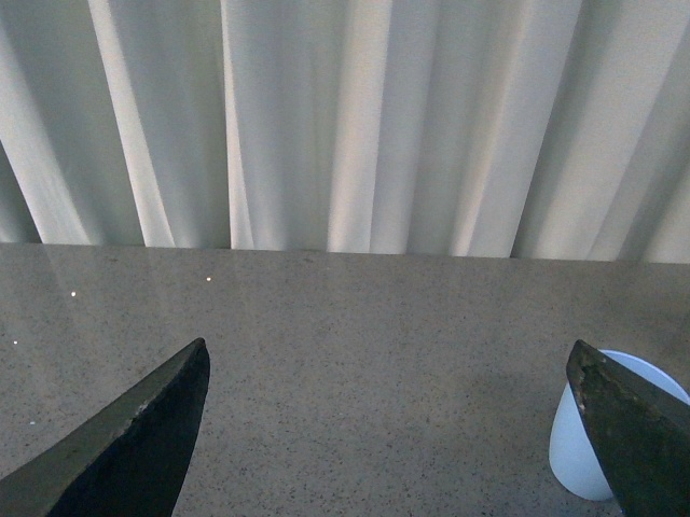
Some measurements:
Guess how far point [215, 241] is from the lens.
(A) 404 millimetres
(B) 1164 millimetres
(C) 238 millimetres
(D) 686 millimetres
D
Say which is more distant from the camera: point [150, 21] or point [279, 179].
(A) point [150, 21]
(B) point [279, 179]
B
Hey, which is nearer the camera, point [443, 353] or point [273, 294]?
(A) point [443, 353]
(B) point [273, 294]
A
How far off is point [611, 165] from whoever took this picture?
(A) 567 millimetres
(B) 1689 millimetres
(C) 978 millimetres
A
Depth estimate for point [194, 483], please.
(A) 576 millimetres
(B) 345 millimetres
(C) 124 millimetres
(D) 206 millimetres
B
